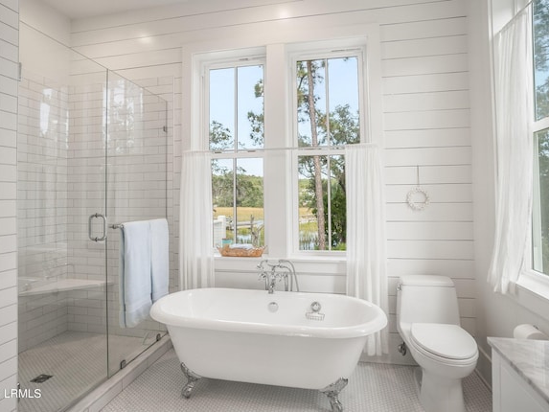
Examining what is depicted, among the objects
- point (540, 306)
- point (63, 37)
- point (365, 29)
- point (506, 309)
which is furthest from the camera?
point (63, 37)

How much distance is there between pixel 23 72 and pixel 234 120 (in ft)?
5.13

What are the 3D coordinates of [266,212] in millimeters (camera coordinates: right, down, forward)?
(-70, 56, 2765)

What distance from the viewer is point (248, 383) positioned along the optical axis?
2.19 metres

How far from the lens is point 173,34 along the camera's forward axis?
292 centimetres

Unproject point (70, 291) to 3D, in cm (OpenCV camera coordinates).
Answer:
(-150, 63, 225)

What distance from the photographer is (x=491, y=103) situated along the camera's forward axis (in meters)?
2.08

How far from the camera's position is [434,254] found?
8.05 ft

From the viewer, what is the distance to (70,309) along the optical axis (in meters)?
2.21

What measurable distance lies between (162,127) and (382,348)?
8.79ft

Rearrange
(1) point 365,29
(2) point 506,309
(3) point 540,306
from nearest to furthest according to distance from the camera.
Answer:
(3) point 540,306
(2) point 506,309
(1) point 365,29

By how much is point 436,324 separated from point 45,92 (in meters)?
3.10

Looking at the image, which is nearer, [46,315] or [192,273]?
[46,315]

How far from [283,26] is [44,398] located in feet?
10.4

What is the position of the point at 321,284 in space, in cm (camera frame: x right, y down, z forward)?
(39, 65, 258)

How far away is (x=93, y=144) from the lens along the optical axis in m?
2.38

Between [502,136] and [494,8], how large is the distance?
0.89 m

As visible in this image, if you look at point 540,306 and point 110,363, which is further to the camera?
point 110,363

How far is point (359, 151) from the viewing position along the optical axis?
2461 millimetres

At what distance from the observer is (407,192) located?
2.49 m

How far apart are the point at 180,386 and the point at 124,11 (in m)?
3.38

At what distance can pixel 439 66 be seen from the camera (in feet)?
8.08
